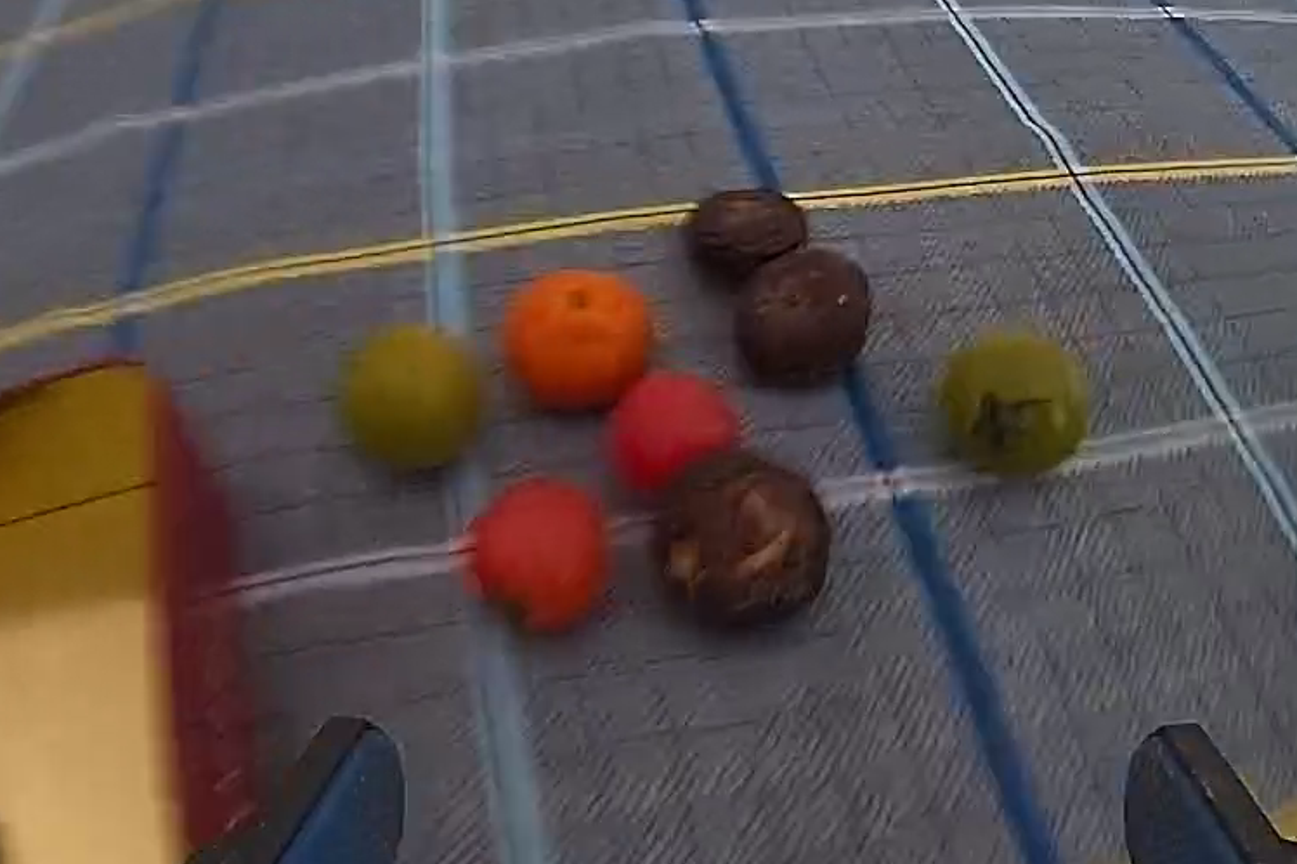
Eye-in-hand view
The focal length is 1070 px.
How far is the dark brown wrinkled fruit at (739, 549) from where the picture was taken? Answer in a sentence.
The z-distance from the camera to the dark brown wrinkled fruit at (739, 549) is 8.8 in.

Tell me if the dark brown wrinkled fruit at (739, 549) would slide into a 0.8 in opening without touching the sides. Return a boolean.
false

